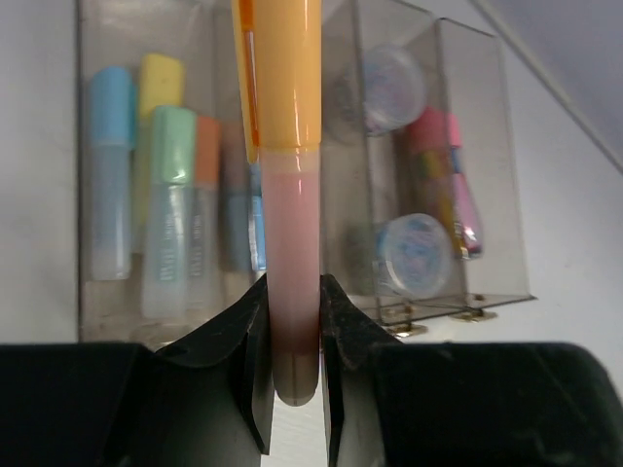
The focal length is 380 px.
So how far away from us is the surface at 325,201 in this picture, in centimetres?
28.8 centimetres
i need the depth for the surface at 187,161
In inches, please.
8.4 inches
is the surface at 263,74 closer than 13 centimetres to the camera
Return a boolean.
true
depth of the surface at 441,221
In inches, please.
11.7 inches
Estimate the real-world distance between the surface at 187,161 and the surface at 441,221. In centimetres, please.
19.3 centimetres
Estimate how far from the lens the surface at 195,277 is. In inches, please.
8.8 inches
